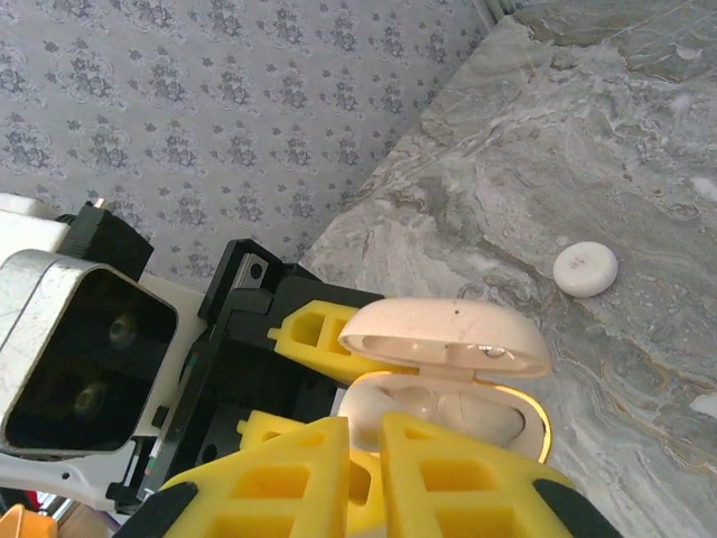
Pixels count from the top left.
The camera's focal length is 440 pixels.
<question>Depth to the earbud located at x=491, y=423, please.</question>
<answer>0.098 m</answer>
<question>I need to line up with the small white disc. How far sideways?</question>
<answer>Right: 0.185 m</answer>
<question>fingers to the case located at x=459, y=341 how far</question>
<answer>0.029 m</answer>
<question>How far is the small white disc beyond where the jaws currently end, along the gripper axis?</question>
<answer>0.251 m</answer>
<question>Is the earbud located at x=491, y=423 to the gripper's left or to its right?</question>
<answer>Right</answer>
